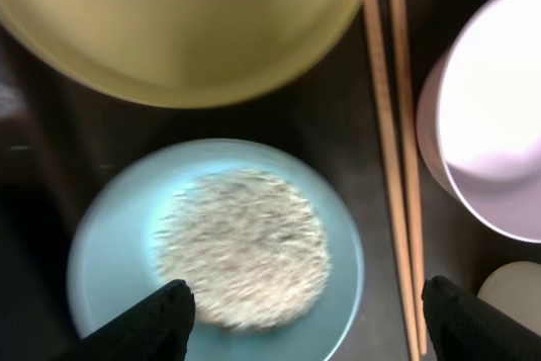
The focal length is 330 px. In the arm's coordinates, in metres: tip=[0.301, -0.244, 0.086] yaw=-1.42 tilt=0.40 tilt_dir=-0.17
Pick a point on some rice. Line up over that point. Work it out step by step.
Rice: at (243, 239)
Spot straight below the gripper: (282, 228)
Offset right in the picture ≈ -0.021 m
Offset up in the picture ≈ -0.006 m
Picture right, in the arm's axes = (cos(yaw), sin(yaw)) = (cos(-1.42), sin(-1.42)) = (0.150, -0.989)
Picture up, in the arm's axes = (-sin(yaw), cos(yaw)) = (0.989, 0.150)
Move = offset right * picture right + offset up * picture up = -0.021 * (0.150, -0.989) + (-0.006) * (0.989, 0.150) = (-0.009, 0.020) m
New position = tip + move = (0.301, -0.244) + (-0.009, 0.020) = (0.292, -0.224) m
Length of the move = sqrt((-0.009)^2 + 0.020^2) = 0.022 m
Lined up to begin with (within 0.02 m)? 0.022 >= 0.02, so no
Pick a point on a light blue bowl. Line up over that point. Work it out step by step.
Light blue bowl: at (112, 278)
Spot straight below the gripper: (282, 228)
Offset right in the picture ≈ -0.084 m
Offset up in the picture ≈ -0.022 m
Picture right, in the arm's axes = (cos(yaw), sin(yaw)) = (cos(-1.42), sin(-1.42)) = (0.150, -0.989)
Picture up, in the arm's axes = (-sin(yaw), cos(yaw)) = (0.989, 0.150)
Move = offset right * picture right + offset up * picture up = -0.084 * (0.150, -0.989) + (-0.022) * (0.989, 0.150) = (-0.034, 0.080) m
New position = tip + move = (0.301, -0.244) + (-0.034, 0.080) = (0.267, -0.164) m
Length of the move = sqrt((-0.034)^2 + 0.080^2) = 0.087 m
Lined up to begin with (within 0.02 m)? 0.087 >= 0.02, so no
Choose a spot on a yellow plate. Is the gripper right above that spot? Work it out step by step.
Yellow plate: at (166, 52)
Spot straight below the gripper: (282, 228)
Offset right in the picture ≈ -0.060 m
Offset up in the picture ≈ 0.092 m
Picture right, in the arm's axes = (cos(yaw), sin(yaw)) = (cos(-1.42), sin(-1.42)) = (0.150, -0.989)
Picture up, in the arm's axes = (-sin(yaw), cos(yaw)) = (0.989, 0.150)
Move = offset right * picture right + offset up * picture up = -0.060 * (0.150, -0.989) + 0.092 * (0.989, 0.150) = (0.082, 0.073) m
New position = tip + move = (0.301, -0.244) + (0.082, 0.073) = (0.383, -0.171) m
Length of the move = sqrt(0.082^2 + 0.073^2) = 0.110 m
Lined up (within 0.02 m)? 0.110 >= 0.02, so no
